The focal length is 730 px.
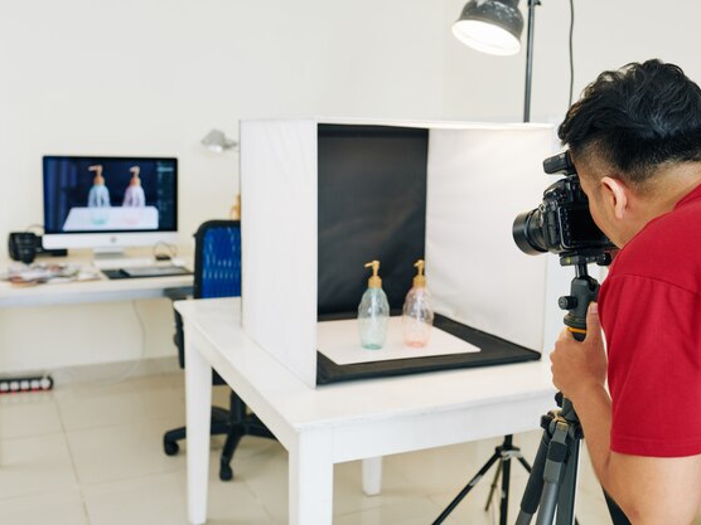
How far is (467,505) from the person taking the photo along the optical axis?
8.22 feet

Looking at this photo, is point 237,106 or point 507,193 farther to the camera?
point 237,106

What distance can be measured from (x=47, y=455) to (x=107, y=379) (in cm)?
94

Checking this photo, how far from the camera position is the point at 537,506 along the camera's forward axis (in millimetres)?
1362

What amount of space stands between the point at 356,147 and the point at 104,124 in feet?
6.55

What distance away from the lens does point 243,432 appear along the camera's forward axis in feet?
9.38

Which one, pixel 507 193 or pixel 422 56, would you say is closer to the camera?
pixel 507 193

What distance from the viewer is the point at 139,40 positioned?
361 cm

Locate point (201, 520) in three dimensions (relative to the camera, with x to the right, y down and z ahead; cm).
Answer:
(-48, 84, 235)

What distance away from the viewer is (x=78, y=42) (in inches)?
138

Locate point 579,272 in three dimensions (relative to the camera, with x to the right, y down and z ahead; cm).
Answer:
(39, 2, 124)

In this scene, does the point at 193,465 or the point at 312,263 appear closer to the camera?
the point at 312,263

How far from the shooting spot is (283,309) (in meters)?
1.64

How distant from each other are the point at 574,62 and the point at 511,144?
5.42 feet

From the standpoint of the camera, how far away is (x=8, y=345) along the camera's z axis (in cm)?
361

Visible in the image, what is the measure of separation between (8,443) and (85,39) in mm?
1896

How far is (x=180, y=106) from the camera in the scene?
374cm

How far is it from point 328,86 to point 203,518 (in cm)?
250

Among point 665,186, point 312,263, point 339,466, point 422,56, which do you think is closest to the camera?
point 665,186

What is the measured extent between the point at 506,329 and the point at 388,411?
0.58 metres

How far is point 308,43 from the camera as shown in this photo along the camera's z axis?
3966 millimetres

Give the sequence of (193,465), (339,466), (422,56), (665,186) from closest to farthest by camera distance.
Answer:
(665,186), (193,465), (339,466), (422,56)

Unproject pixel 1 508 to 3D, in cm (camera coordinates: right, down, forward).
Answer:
(-118, 83, 246)
